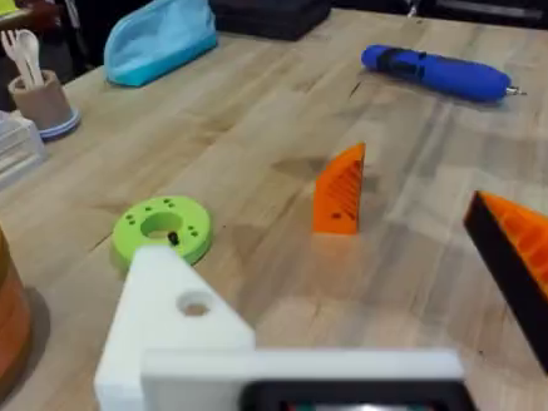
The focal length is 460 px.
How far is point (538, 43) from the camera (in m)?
0.73
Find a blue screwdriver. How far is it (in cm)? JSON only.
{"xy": [435, 69], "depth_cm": 60.2}
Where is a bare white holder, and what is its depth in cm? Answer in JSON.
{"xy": [176, 325], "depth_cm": 10.2}
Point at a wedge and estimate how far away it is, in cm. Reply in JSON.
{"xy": [339, 191], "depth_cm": 39.0}
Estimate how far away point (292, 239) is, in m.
0.41
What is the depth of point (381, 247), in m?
0.40
